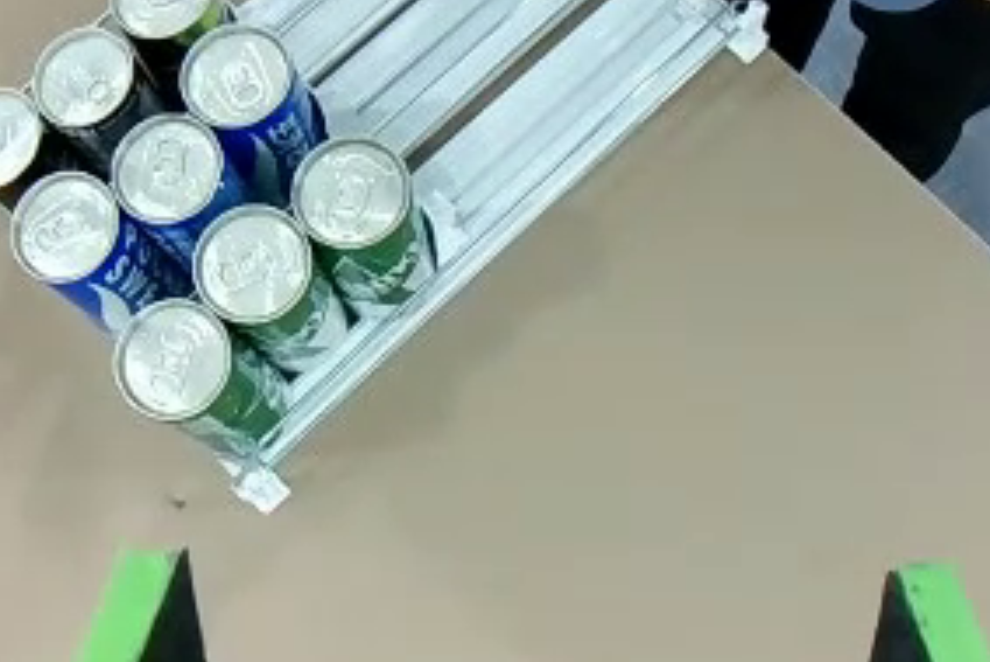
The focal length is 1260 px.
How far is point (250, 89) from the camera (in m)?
0.55
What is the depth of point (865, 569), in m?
0.62
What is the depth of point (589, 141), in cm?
68.2
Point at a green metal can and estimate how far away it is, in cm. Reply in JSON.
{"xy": [257, 274], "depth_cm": 52.7}
